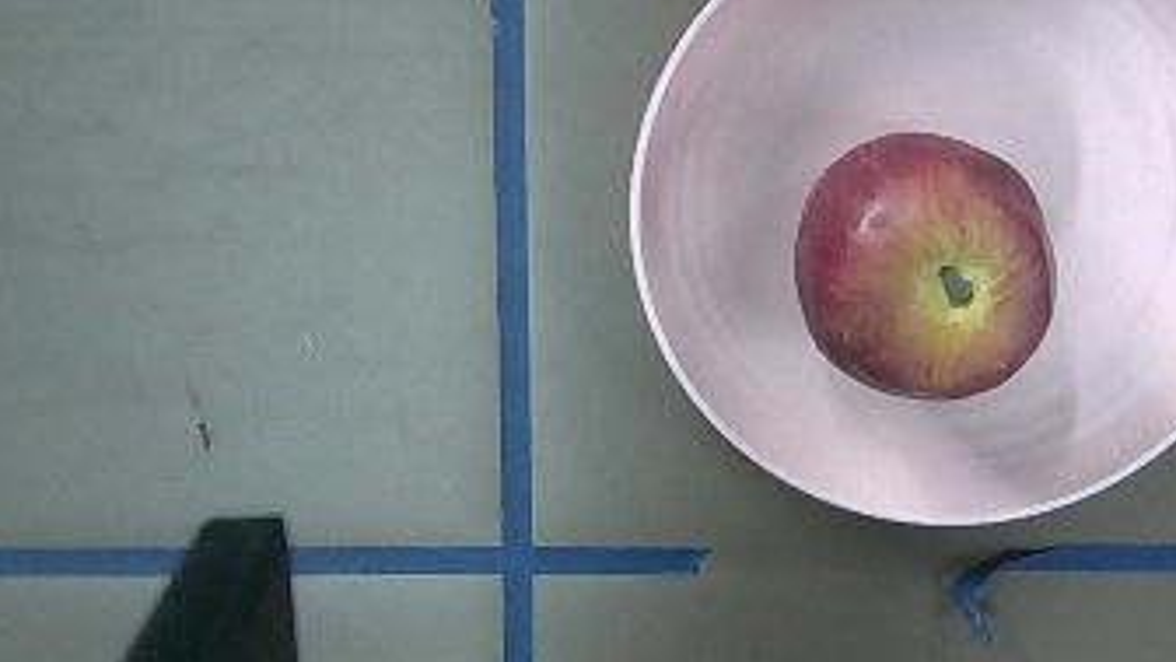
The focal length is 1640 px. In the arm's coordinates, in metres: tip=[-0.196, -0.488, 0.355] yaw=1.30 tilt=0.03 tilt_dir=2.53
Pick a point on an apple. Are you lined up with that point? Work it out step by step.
Apple: at (925, 260)
Going straight down, the gripper lands at: (714, 95)
Offset right in the image ≈ 0.055 m
Offset up in the image ≈ -0.038 m
Image right, in the arm's axes = (cos(yaw), sin(yaw)) = (cos(1.30), sin(1.30)) = (0.267, 0.964)
Image up, in the arm's axes = (-sin(yaw), cos(yaw)) = (-0.964, 0.267)
Move = offset right * image right + offset up * image up = 0.055 * (0.267, 0.964) + (-0.038) * (-0.964, 0.267) = (0.051, 0.043) m
New position = tip + move = (-0.196, -0.488) + (0.051, 0.043) = (-0.145, -0.445) m
Distance to move = sqrt(0.051^2 + 0.043^2) = 0.067 m
Lined up (within 0.02 m)? 0.067 >= 0.02, so no
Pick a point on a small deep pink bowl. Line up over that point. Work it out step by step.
Small deep pink bowl: at (1009, 22)
Going straight down, the gripper lands at: (714, 95)
Offset right in the image ≈ 0.089 m
Offset up in the image ≈ 0.020 m
Image right, in the arm's axes = (cos(yaw), sin(yaw)) = (cos(1.30), sin(1.30)) = (0.267, 0.964)
Image up, in the arm's axes = (-sin(yaw), cos(yaw)) = (-0.964, 0.267)
Move = offset right * image right + offset up * image up = 0.089 * (0.267, 0.964) + 0.020 * (-0.964, 0.267) = (0.004, 0.091) m
New position = tip + move = (-0.196, -0.488) + (0.004, 0.091) = (-0.192, -0.397) m
Distance to move = sqrt(0.004^2 + 0.091^2) = 0.091 m
Lined up to begin with (within 0.02 m)? 0.091 >= 0.02, so no
